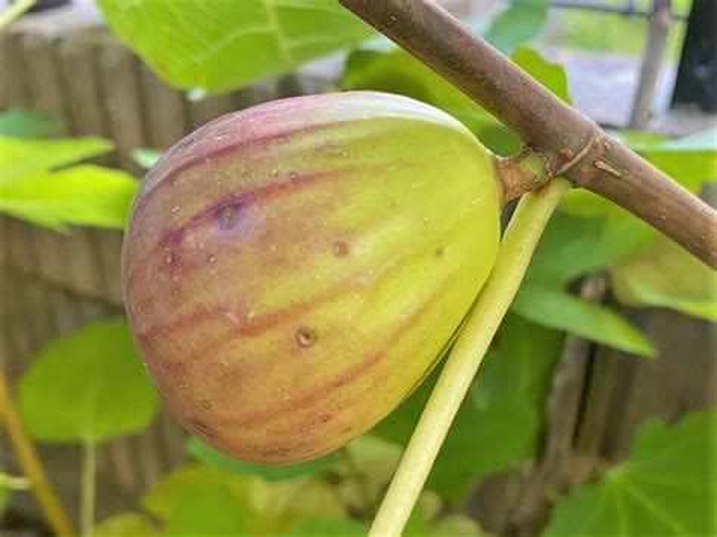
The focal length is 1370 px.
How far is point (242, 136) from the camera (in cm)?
18.0
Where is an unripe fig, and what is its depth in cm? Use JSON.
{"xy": [307, 265], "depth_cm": 17.3}
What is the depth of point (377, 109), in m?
0.182
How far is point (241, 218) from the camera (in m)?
0.175
